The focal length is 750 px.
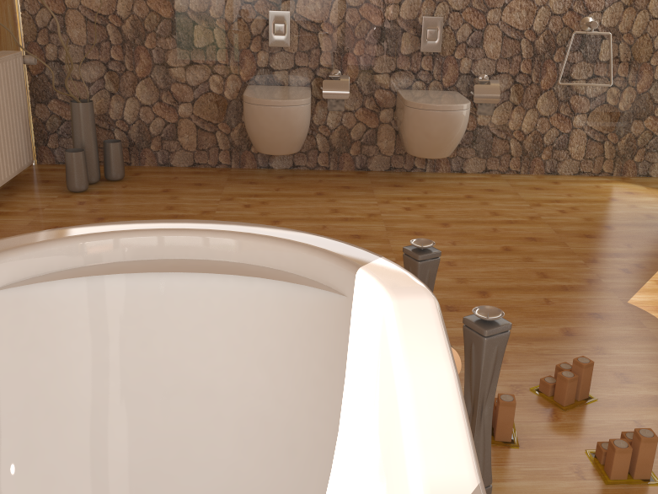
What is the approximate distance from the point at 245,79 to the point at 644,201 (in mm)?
2396

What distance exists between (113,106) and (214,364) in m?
3.30

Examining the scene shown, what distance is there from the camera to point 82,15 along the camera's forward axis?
13.8ft

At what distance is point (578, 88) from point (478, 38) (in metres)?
0.70

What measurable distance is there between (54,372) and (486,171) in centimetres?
363

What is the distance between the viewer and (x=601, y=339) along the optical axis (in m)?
2.55

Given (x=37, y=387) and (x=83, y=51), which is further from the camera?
(x=83, y=51)

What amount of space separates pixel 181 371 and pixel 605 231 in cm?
276

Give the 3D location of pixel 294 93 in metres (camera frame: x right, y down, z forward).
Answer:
(-0.19, -0.84, 4.12)

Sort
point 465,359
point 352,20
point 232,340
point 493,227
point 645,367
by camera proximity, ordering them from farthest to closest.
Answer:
point 352,20
point 493,227
point 645,367
point 465,359
point 232,340

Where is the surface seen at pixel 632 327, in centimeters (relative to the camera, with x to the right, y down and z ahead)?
(109, 29, 264)

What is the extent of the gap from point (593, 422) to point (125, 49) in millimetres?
3340

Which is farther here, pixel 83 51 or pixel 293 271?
pixel 83 51

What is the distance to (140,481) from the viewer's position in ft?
4.76

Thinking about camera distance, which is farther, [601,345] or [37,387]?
[601,345]

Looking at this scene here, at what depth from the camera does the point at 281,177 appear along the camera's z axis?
4.42 metres

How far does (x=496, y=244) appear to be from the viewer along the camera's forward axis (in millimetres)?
3420

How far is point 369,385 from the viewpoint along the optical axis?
1.22m

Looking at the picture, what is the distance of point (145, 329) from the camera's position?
1.44 meters

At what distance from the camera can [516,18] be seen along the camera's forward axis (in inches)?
169

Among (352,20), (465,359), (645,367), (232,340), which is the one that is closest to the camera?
(232,340)

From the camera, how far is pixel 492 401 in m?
1.68

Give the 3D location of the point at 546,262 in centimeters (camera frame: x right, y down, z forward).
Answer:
(95, 7, 322)
